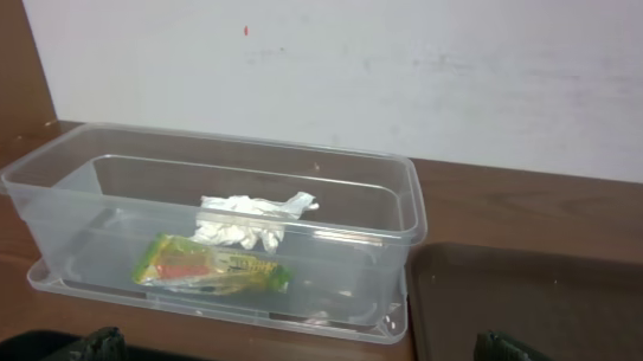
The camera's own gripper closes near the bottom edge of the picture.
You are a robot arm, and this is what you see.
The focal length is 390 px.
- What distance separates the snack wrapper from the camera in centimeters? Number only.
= 30.1
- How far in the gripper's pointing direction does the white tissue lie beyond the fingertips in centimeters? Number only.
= 16.8
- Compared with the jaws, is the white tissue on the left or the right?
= left
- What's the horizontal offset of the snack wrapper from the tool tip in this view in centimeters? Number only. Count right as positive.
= -8.9
